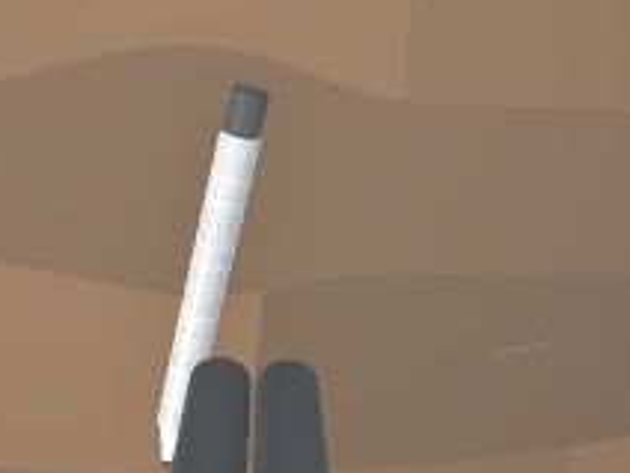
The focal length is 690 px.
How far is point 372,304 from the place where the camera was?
0.595 feet

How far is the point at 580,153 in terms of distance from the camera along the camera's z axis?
171 millimetres

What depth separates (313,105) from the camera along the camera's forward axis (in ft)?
0.533

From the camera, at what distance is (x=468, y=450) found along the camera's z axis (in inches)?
7.91

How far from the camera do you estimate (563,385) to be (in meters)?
0.195

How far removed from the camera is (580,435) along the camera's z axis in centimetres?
20.3

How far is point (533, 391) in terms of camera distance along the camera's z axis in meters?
0.195

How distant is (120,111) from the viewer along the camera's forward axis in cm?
16.0

